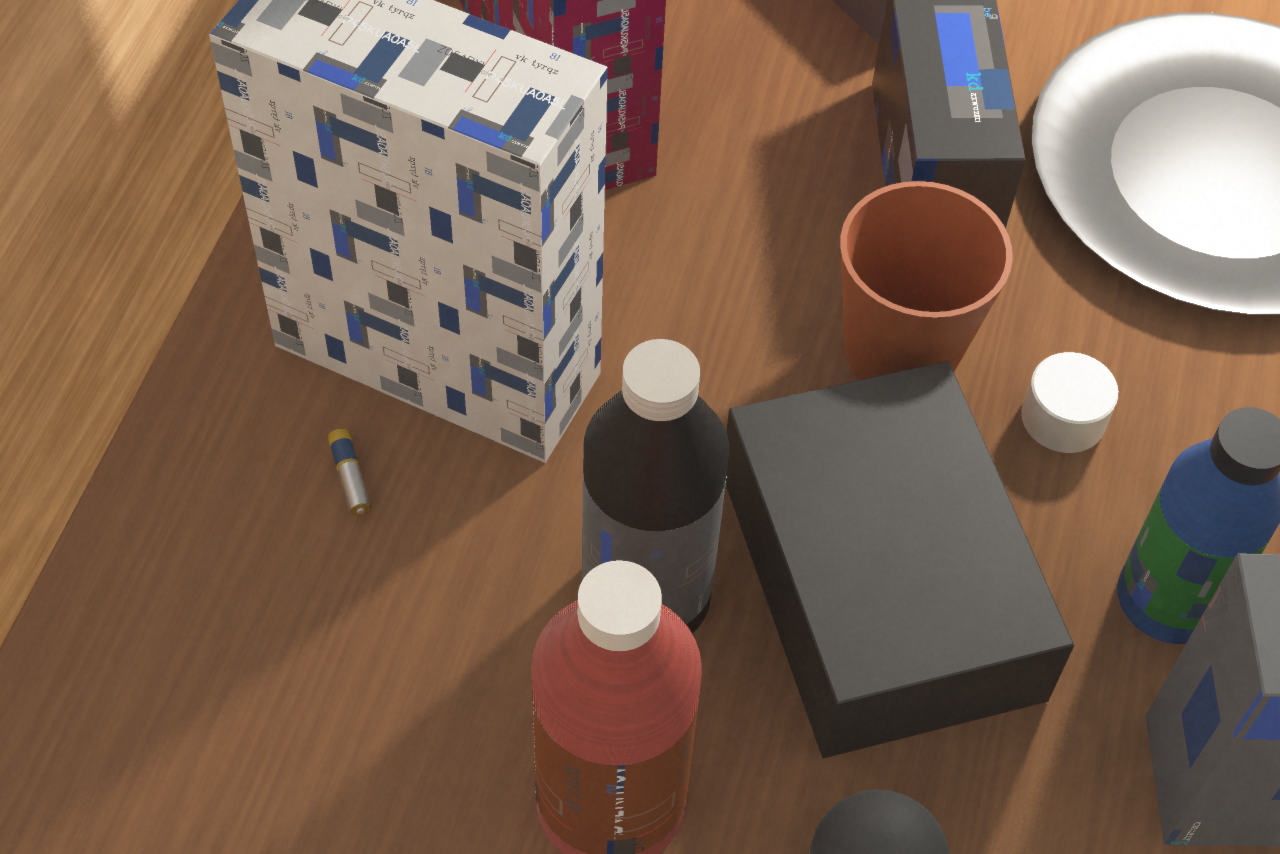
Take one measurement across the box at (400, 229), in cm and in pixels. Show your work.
Physical size ≈ 16.3 cm
Edge pixels: (250, 226), (603, 234)
Size in pixels = sqrt((603 - 250)^2 + (234 - 226)^2) = 353 px
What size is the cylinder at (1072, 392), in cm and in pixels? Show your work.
Physical size ≈ 4.8 cm
Edge pixels: (1051, 448), (1087, 356)
Size in pixels = sqrt((1087 - 1051)^2 + (448 - 356)^2) = 99 px
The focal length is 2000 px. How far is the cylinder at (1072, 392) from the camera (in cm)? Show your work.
Depth = focal length * physical size / size in pixels = 2000 * 4.8 / 99 = 97.0 cm
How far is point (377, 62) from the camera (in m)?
0.805
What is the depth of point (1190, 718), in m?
0.830
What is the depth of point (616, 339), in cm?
100.3
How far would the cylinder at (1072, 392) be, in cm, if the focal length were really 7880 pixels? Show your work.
Depth = focal length * physical size / size in pixels = 7880 * 4.8 / 99 = 382.1 cm
